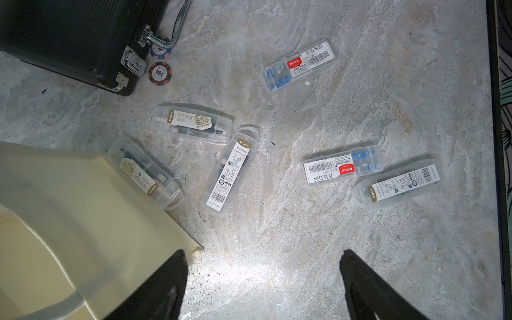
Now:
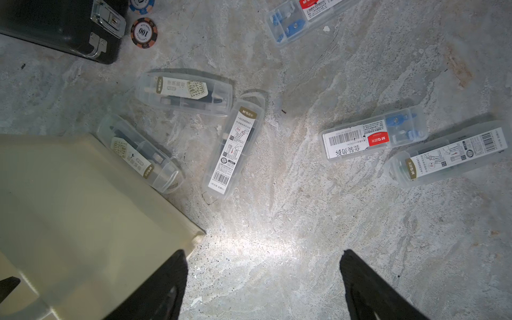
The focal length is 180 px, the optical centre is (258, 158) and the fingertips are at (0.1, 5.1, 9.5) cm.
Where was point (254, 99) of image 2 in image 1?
[249, 132]
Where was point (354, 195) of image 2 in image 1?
[330, 215]
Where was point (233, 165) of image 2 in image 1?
[229, 186]
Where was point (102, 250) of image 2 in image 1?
[120, 256]
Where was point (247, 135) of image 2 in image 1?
[243, 161]
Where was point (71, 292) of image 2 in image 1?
[98, 289]
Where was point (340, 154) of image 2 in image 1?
[317, 180]
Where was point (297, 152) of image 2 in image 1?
[283, 177]
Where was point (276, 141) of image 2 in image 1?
[266, 167]
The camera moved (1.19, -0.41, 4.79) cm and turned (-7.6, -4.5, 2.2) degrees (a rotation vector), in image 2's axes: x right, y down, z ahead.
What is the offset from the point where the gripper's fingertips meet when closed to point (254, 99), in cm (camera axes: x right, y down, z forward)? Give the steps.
Same point in image 1: (249, 132)
Lens distortion: small
Without the rotation = (249, 132) rotated by (7.6, 4.5, -2.2) degrees = (262, 107)
Disparity in x = 262 - 254 = 8 px, too small to triangulate
Depth ~ 24.9 cm
Right of the camera ~ -0.6 cm
Down from the camera ~ -7.7 cm
Offset = (right, down, depth) - fingertips = (-0.6, -7.7, 24.9) - (0.1, 5.1, 9.5) = (-0.7, -12.8, 15.4) cm
Between the fingers? no
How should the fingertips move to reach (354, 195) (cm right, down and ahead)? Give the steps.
Same point in image 1: (330, 215)
Lens distortion: small
Without the rotation = (330, 215) rotated by (7.6, 4.5, -2.2) degrees = (346, 188)
Disparity in x = 346 - 354 = -8 px, too small to triangulate
Depth ~ 24.9 cm
Right of the camera ~ 13.2 cm
Down from the camera ~ 4.7 cm
Offset = (right, down, depth) - fingertips = (13.2, 4.7, 24.9) - (0.1, 5.1, 9.5) = (13.1, -0.4, 15.4) cm
Between the fingers? no
